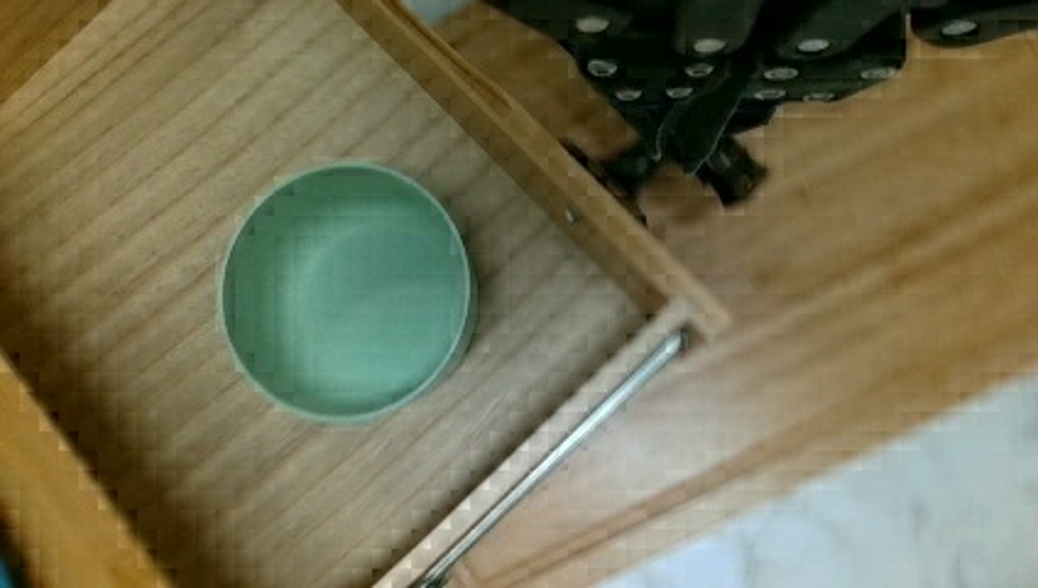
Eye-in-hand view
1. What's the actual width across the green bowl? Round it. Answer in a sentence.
To grasp the green bowl, the gripper must open about 12 cm.
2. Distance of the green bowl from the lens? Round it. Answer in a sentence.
The estimated depth of the green bowl from the camera is 38 cm.
